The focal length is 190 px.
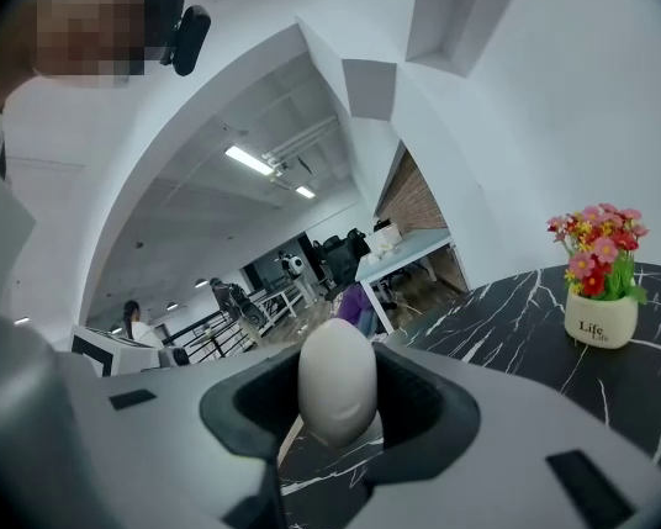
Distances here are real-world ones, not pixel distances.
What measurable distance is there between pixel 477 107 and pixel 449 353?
0.693 metres

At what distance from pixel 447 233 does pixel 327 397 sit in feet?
4.708

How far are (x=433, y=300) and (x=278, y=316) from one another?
3806mm

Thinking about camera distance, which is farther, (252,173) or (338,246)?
(252,173)

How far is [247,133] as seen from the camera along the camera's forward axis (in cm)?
199.3

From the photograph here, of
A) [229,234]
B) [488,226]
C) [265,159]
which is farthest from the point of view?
[229,234]

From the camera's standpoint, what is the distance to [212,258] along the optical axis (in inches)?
197.04

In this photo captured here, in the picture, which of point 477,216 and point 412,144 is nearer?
point 477,216

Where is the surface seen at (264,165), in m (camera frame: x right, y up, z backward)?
(-1.120, 1.621, -2.784)

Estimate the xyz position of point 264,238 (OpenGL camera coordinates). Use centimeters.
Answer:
(-178.7, 68.4, -487.9)

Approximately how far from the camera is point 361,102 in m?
0.684

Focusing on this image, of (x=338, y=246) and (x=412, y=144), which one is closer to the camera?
(x=412, y=144)

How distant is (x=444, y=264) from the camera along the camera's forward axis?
1704 millimetres

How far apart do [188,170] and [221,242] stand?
3.002m

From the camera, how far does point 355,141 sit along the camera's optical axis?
6.924 feet

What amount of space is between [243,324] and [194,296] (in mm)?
3414

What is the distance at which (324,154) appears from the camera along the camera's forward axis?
359.5 centimetres

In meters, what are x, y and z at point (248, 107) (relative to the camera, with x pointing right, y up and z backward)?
(-1.090, 1.970, -1.833)

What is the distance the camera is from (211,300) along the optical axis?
485.4cm

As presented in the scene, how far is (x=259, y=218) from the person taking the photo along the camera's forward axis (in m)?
4.896

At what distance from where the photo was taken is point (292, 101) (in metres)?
1.978

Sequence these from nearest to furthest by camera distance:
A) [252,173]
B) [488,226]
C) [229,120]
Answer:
[488,226] → [229,120] → [252,173]

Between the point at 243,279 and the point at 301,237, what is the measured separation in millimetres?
1969
